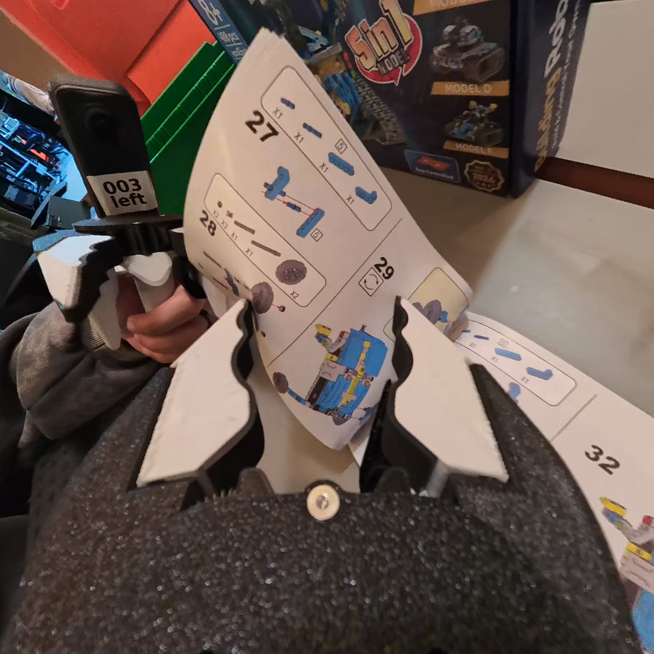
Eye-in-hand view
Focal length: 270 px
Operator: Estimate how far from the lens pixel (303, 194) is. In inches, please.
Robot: ~5 inches.
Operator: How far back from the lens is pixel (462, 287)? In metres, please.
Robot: ~0.16 metres.
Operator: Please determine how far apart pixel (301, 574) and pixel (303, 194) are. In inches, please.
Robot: ~5 inches.
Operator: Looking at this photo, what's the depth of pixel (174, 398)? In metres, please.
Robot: ~0.08 metres.
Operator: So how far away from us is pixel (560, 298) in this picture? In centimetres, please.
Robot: ~17 centimetres.
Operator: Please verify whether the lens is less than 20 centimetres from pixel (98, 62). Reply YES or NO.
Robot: NO.
